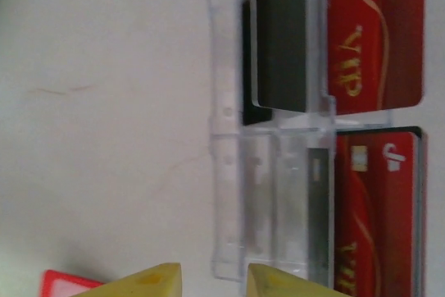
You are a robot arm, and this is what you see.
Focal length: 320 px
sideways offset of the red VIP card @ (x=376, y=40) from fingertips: 6 cm right
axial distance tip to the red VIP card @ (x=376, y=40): 7 cm
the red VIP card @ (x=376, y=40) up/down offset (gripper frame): 6 cm up
